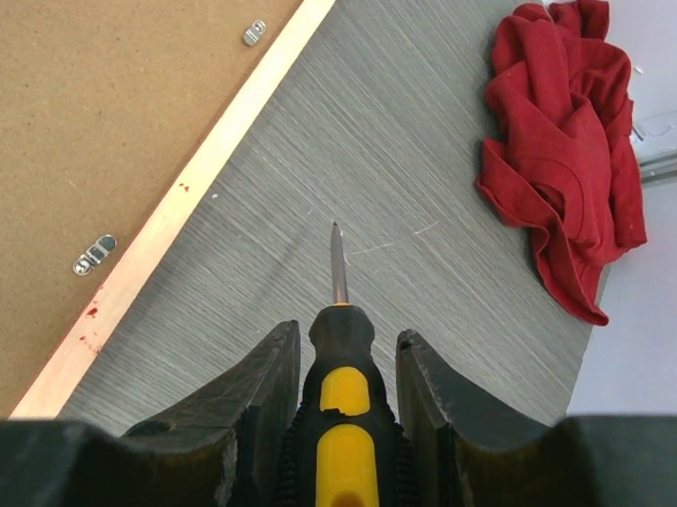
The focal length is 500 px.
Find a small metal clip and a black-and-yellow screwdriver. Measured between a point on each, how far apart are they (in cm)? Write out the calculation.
Small metal clip: at (104, 245), depth ≈ 24.3 cm
Black-and-yellow screwdriver: at (344, 504), depth ≈ 9.5 cm
Difference across the image ≈ 13.5 cm
Depth difference = 24.3 - 9.5 = 14.8 cm
Total distance = √(difference across the image² + depth difference²) = √(13.5² + 14.8²) = 20.0 cm
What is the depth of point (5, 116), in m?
0.222
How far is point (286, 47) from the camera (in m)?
0.312
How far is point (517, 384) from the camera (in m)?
0.429
